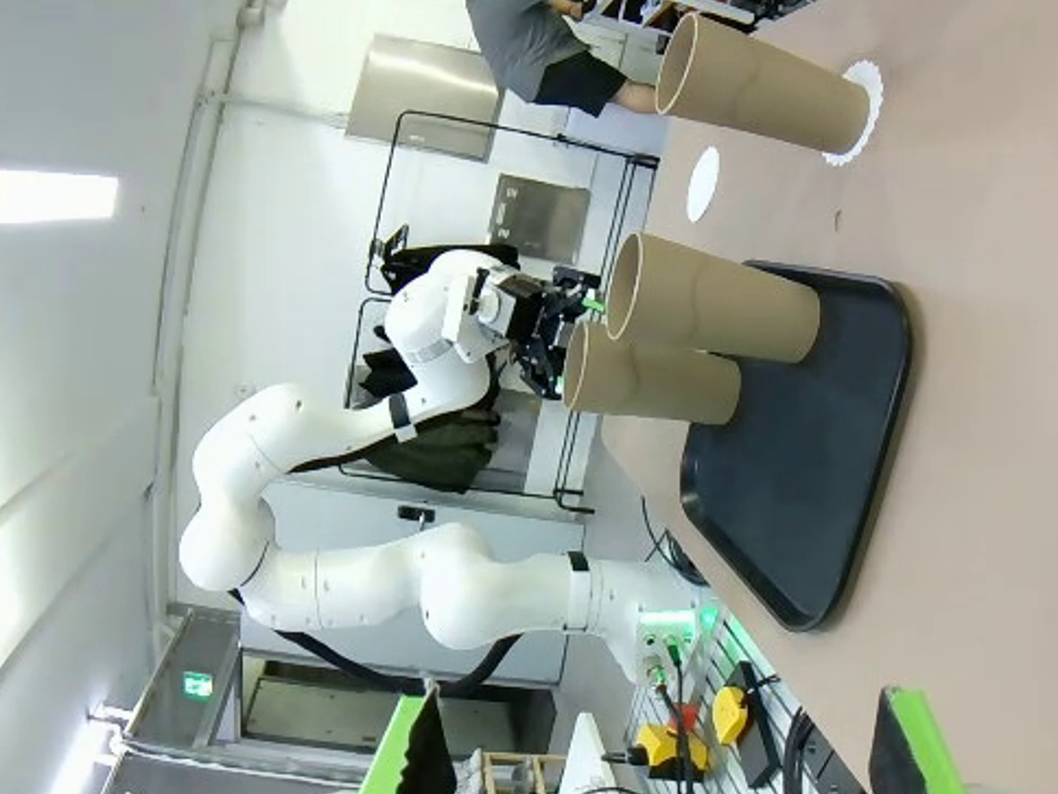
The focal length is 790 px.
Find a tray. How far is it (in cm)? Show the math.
Location: (779, 484)
Opposite edges: (745, 583), (844, 274)
Apparent size = sqrt((844 - 745)^2 + (583 - 274)^2) = 324 px
Real size: about 26.4 cm
Depth = focal length * real size / apparent size = 790 * 26.4 / 324 = 64.4 cm
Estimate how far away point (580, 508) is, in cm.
465.9
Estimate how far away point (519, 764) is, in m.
3.873
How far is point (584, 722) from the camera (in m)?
1.410
